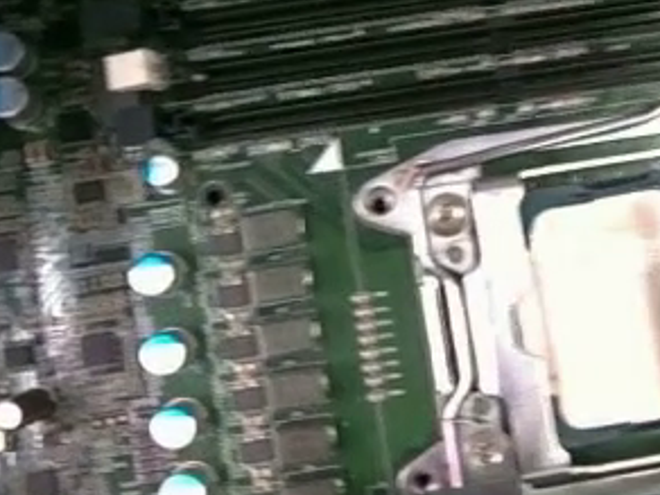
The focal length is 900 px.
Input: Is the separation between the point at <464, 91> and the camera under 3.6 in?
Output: no
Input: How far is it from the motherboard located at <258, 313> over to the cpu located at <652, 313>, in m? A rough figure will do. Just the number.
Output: 0.08
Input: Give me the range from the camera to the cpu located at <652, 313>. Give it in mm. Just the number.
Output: 168
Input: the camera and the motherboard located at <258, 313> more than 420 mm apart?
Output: no
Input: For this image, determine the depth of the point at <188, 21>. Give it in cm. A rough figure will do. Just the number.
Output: 18
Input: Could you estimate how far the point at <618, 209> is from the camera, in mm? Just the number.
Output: 169
